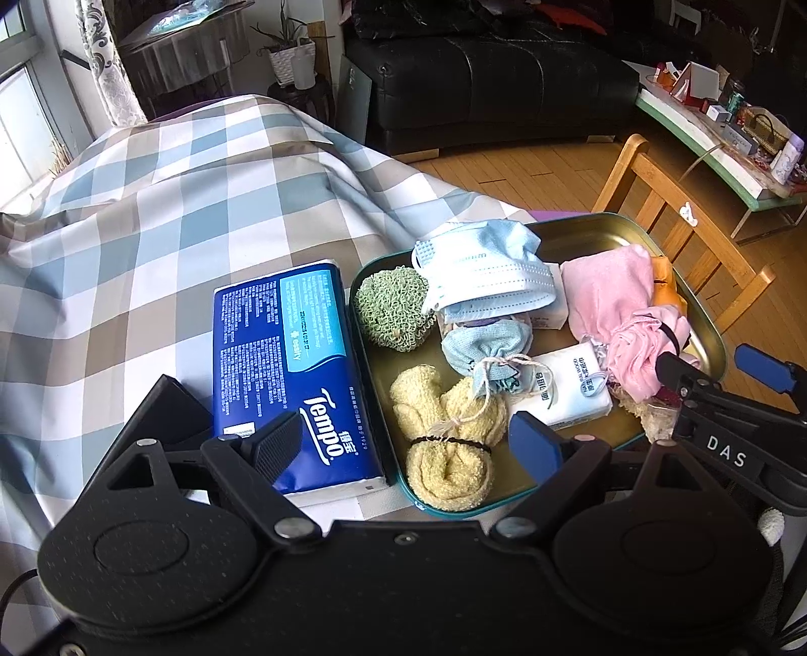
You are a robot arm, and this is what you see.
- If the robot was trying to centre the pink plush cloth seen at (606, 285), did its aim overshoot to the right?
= no
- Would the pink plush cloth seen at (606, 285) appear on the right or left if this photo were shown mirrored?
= left
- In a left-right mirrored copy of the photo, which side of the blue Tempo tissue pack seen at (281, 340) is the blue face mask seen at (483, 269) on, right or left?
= left
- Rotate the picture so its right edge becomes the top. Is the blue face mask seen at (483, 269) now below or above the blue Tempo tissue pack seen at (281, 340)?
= above
